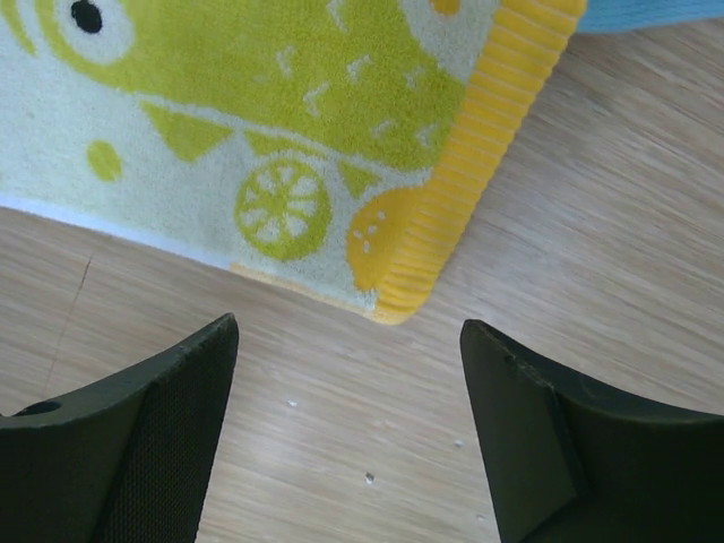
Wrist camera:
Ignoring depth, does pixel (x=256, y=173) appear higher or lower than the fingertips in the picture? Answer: higher
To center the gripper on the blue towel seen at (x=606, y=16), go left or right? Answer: right
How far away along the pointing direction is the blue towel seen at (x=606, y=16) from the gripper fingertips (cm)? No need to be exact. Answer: 4
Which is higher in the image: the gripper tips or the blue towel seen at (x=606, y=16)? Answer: the blue towel seen at (x=606, y=16)
